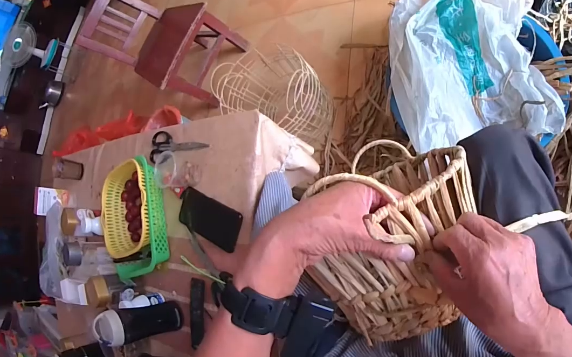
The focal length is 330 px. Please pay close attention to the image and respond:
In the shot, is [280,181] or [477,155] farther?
[280,181]

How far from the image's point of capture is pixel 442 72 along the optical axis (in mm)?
646

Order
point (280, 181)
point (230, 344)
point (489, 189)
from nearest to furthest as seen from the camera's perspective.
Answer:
point (230, 344) < point (489, 189) < point (280, 181)

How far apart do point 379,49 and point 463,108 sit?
399 mm

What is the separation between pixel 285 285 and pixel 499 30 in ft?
2.363

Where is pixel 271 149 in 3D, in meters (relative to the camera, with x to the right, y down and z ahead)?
(-0.028, -0.055, 0.627)

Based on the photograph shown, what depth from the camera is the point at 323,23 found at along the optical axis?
1.065 meters

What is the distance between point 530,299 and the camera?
0.704 ft

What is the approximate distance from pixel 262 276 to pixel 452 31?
2.280ft

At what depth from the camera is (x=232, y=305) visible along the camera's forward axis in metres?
0.265

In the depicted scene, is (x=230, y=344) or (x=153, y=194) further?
(x=153, y=194)

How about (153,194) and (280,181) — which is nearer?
(280,181)

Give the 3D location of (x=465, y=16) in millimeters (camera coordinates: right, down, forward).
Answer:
(390, -394, 624)

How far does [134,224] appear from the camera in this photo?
737 mm

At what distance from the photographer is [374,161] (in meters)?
0.877

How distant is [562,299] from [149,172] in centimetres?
75.1

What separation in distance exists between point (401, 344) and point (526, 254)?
0.695 feet

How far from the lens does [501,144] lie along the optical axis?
35.4cm

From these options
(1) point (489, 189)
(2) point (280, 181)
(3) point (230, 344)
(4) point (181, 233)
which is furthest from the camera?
(4) point (181, 233)

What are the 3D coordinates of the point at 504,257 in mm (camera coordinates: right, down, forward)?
(181, 67, 227)

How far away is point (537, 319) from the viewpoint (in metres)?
0.206

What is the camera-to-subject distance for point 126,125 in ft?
3.907

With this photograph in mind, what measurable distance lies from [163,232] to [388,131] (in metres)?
0.626
